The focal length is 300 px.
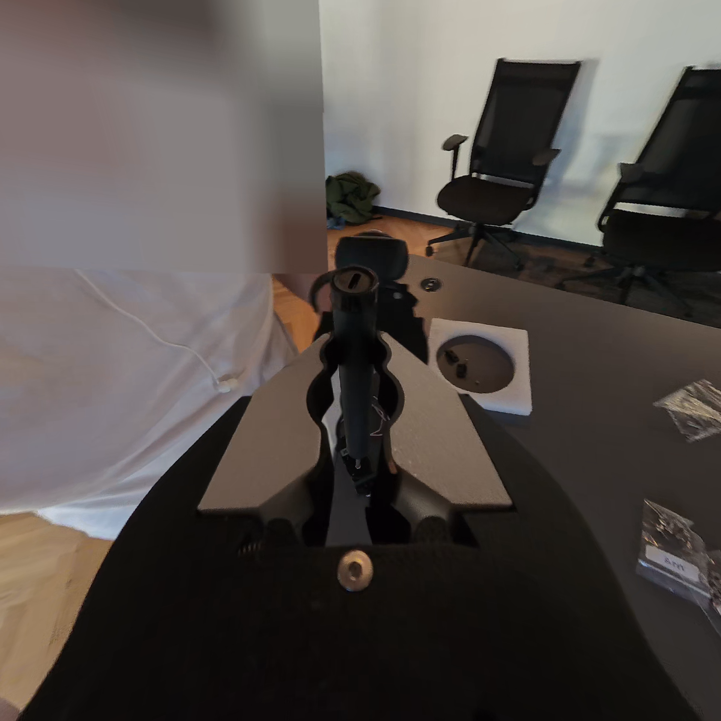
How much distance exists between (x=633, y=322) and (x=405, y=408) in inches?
17.71

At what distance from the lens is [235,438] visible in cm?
8.0

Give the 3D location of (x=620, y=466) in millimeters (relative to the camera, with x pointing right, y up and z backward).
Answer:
(241, -99, -281)

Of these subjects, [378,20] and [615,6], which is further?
[378,20]

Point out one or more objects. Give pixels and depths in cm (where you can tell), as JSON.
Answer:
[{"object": "black screwdriver", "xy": [355, 374], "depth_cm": 13.3}, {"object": "servo", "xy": [361, 468]}]

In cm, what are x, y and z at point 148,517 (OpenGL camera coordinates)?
(-4.4, -3.2, -6.2)

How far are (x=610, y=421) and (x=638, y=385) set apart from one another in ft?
0.212

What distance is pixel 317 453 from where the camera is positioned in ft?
0.248

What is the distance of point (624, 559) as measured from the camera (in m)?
0.239

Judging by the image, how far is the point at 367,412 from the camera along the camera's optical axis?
0.156 metres

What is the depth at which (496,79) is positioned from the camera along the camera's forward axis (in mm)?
1738

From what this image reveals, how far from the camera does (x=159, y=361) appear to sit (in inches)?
10.49

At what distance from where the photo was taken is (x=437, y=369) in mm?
354

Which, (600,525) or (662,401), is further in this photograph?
(662,401)

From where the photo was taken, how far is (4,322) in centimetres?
18.9

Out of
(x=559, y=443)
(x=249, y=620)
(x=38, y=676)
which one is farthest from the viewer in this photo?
(x=38, y=676)

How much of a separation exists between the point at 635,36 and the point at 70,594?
3405 mm

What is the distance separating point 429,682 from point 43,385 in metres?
0.284
